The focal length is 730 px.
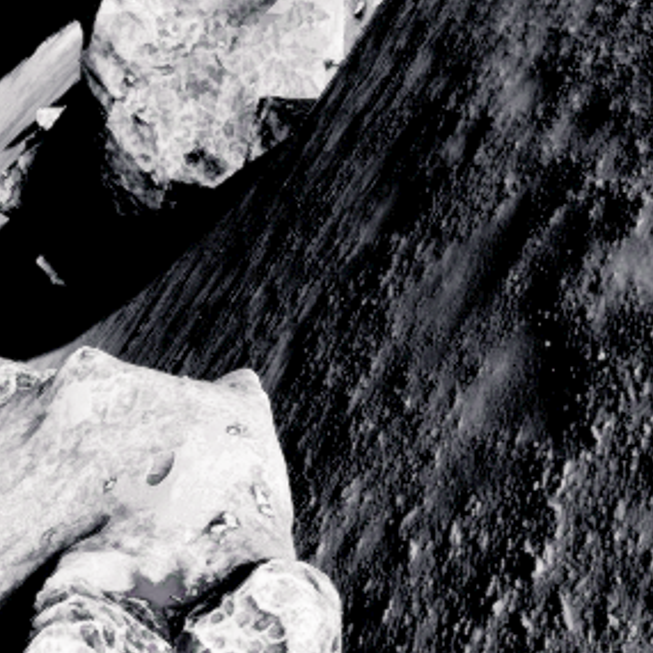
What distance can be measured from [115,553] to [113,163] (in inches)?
511

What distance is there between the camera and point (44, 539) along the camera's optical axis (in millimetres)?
5533

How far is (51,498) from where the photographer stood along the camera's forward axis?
19.4ft

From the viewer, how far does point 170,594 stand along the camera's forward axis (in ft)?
15.1

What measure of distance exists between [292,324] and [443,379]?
12.2 feet

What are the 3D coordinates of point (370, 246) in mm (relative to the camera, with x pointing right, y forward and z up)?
(519, 8668, 993)

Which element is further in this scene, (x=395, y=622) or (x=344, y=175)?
(x=344, y=175)

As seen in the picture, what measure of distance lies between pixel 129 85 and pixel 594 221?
12251 mm

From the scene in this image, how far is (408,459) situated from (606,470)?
1.75 m

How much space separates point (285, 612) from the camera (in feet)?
13.8

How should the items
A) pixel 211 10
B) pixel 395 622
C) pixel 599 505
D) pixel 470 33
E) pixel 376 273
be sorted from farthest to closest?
1. pixel 211 10
2. pixel 470 33
3. pixel 376 273
4. pixel 395 622
5. pixel 599 505

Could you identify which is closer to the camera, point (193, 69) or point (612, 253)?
point (612, 253)

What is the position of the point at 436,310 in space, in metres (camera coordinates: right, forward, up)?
(0.97, 6.51, 0.18)

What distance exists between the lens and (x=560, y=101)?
6.92 metres

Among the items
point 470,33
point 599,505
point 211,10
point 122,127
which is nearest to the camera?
point 599,505

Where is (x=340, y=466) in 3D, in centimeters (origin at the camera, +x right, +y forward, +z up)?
(12, 628, -107)

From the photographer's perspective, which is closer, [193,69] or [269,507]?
[269,507]

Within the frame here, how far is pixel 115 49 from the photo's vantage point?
47.8ft

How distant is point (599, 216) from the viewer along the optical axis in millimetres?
5342

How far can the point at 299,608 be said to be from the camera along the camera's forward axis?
4200 millimetres

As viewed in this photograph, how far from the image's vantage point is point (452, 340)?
19.7 feet

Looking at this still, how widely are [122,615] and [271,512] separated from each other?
4.89 feet

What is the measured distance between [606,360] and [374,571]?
203 cm
